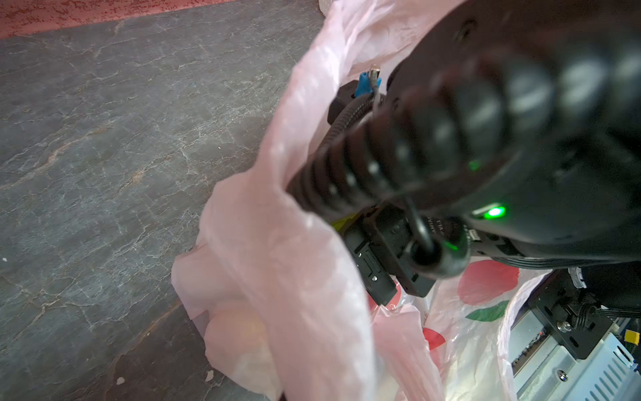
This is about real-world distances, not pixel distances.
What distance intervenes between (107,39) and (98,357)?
1.571 feet

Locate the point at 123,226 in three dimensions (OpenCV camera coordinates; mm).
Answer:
(-233, 31, 270)

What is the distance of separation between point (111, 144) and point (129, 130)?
0.028 metres

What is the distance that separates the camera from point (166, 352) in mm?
224

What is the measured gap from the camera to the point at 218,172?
0.313 m

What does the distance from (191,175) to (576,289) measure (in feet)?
1.655

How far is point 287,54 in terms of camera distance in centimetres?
44.0

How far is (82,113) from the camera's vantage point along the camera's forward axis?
0.329 meters

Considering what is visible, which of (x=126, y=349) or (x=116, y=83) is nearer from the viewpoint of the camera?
(x=126, y=349)

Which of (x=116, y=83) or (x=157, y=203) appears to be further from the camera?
(x=116, y=83)

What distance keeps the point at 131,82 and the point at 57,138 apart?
126 mm

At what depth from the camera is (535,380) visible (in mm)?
246

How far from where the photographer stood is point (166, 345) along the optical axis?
226 millimetres

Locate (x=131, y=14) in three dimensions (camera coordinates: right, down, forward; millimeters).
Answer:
(-367, -337, 441)

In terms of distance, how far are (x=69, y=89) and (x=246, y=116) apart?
0.885ft

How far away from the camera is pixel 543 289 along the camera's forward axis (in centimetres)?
28.2

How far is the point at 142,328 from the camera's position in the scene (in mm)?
230

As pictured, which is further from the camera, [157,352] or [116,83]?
[116,83]

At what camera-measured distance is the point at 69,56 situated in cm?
37.5

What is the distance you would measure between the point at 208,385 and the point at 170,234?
0.516 feet

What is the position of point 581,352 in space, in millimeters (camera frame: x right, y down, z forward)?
(304, 165, 260)

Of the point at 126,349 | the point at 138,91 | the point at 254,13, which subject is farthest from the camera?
the point at 254,13

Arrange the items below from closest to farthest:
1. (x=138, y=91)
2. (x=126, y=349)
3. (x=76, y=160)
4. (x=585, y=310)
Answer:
(x=126, y=349), (x=585, y=310), (x=76, y=160), (x=138, y=91)
